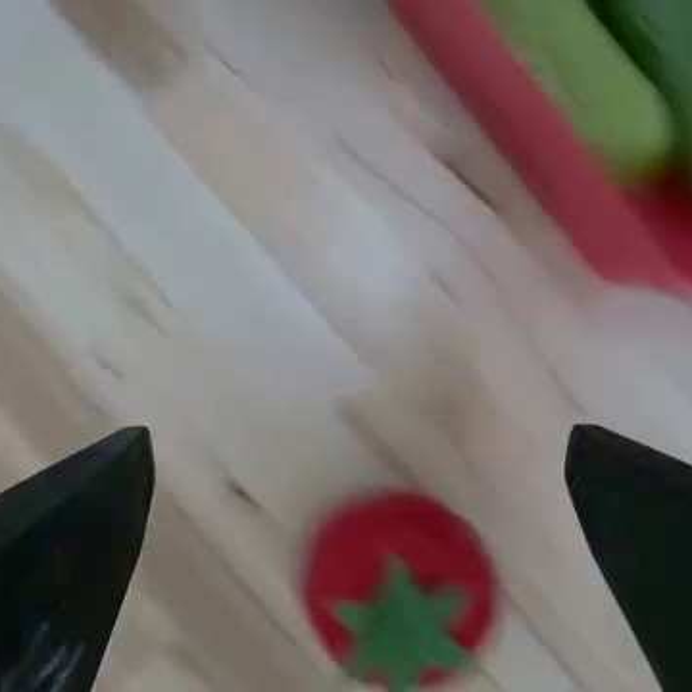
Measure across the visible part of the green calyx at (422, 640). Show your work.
True span ≈ 4.0 cm
Edge pixels: (345, 602), (466, 661)
Apparent span = √((466 − 345)² + (661 − 602)²) = 135 px
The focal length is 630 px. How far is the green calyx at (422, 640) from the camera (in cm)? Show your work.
Depth = focal length × true span ÷ apparent span = 630 × 4.0 ÷ 135 = 18.7 cm
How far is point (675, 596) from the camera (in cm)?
8.0
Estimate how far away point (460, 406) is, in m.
0.25
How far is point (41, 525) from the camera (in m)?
0.07
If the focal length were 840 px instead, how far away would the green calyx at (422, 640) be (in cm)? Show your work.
Depth = focal length × true span ÷ apparent span = 840 × 4.0 ÷ 135 = 24.9 cm
